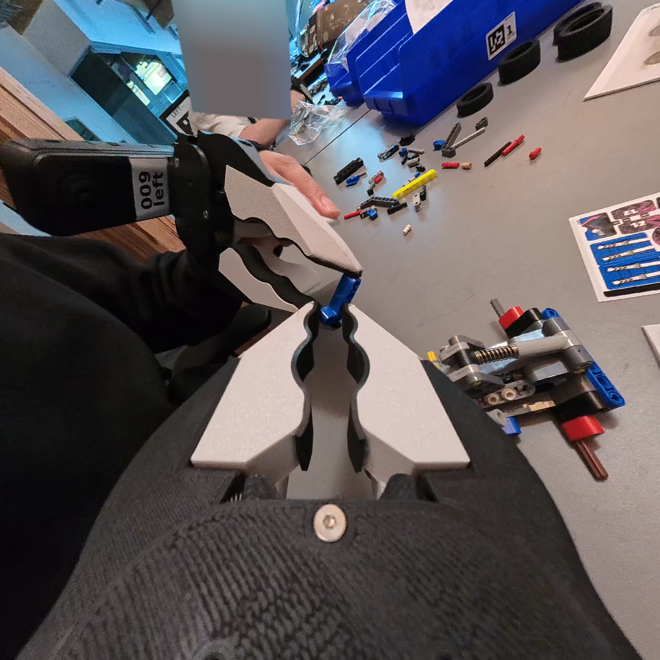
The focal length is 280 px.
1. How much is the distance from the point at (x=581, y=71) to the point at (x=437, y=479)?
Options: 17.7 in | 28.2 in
17.7 in
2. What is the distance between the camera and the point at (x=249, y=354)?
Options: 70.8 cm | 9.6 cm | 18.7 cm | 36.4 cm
9.6 cm
